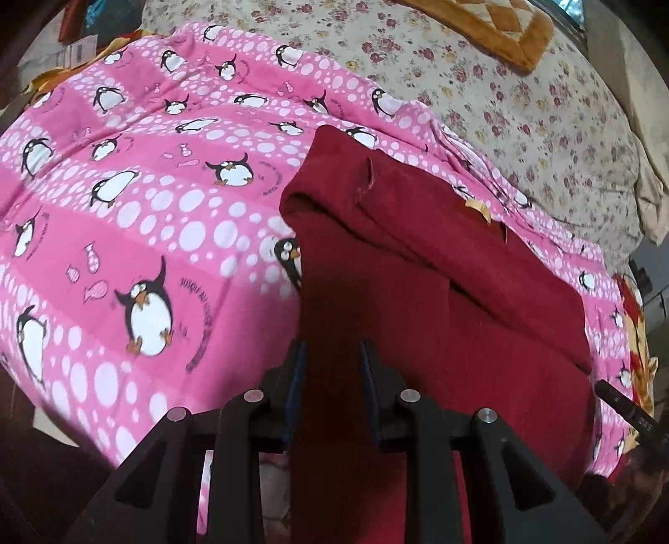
<question>Which object, pixel (313, 363) or pixel (499, 97), has more distance to the camera?</question>
<answer>Pixel (499, 97)</answer>
<question>Depth reading at pixel (320, 262)? Round it. Don't use digits.</question>
<answer>Sixteen centimetres</answer>
<question>What's the depth of pixel (376, 283) in this frame? Round it. Don't use digits.</question>
<answer>Sixteen centimetres</answer>
<question>Pixel (244, 101) — depth? Round it. Don't use digits.</question>
<answer>Thirty-two centimetres</answer>
<question>Work out how far pixel (356, 460) is from the camera's viewpoint. Round it. Don't use digits.</question>
<answer>Ten centimetres</answer>
<question>how far away is pixel (543, 218) from the camera in this shot
Round it. Don't use digits.</question>
<answer>Thirty-nine centimetres</answer>
